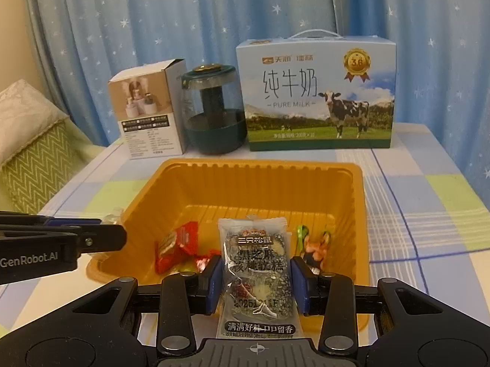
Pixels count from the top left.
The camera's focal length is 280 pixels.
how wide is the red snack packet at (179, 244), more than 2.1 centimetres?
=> yep
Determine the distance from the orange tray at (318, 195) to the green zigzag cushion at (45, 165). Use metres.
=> ~1.144 metres
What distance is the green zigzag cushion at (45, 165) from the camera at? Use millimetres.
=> ~935 millimetres
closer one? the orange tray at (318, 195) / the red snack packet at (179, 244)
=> the red snack packet
